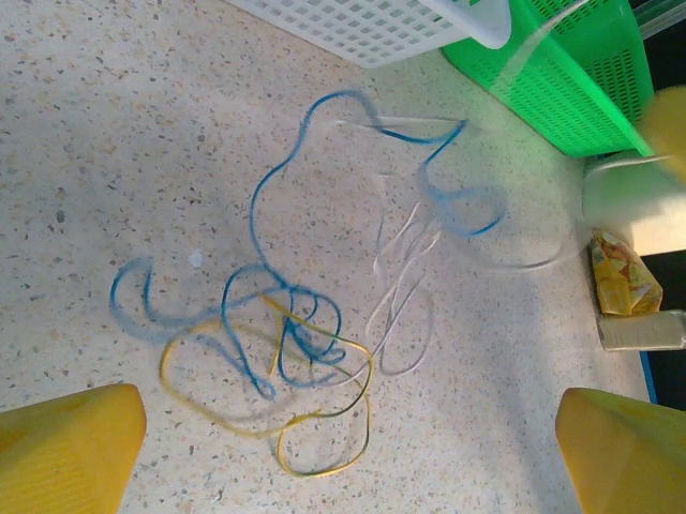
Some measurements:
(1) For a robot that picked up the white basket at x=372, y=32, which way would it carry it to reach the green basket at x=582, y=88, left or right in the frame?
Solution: Right
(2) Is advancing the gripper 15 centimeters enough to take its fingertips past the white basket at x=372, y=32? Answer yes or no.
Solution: No
